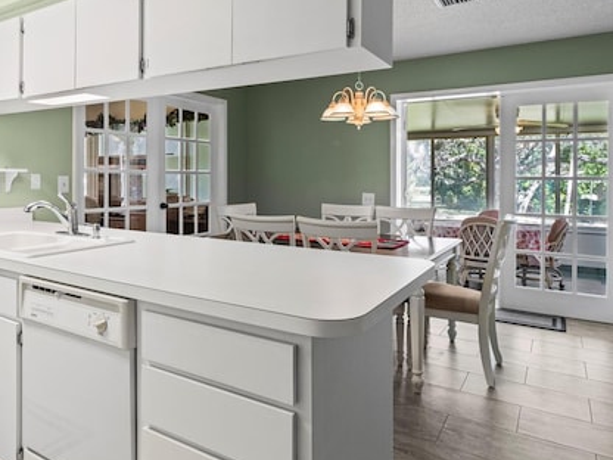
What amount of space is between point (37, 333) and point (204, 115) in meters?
3.84

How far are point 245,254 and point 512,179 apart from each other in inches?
141

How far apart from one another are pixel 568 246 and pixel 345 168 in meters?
2.13

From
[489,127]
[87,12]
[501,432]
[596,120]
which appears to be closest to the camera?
[87,12]

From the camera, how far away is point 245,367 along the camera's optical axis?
1107 mm

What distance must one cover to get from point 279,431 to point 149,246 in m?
1.19

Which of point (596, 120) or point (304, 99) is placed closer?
point (596, 120)

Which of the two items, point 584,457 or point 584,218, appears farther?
point 584,218

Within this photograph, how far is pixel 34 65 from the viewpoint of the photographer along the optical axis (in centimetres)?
214

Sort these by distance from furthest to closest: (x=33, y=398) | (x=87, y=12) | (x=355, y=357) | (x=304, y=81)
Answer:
(x=304, y=81) > (x=87, y=12) > (x=33, y=398) > (x=355, y=357)

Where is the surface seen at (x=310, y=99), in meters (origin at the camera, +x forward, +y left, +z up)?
(5.40, -0.02, 1.42)

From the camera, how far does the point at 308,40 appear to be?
153 centimetres

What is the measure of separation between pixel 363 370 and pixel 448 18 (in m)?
3.14

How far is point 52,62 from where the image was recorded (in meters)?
2.09

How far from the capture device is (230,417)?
112 cm

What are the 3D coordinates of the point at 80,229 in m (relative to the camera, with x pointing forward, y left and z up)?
(2.40, 1.17, 0.00)

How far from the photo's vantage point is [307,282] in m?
1.38

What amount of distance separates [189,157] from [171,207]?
61 cm

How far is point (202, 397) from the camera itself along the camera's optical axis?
3.82 feet

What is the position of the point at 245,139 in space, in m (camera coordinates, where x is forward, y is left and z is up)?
(5.72, 0.73, 1.06)

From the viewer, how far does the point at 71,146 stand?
10.3 ft

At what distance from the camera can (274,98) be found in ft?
18.3

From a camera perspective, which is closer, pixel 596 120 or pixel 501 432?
pixel 501 432
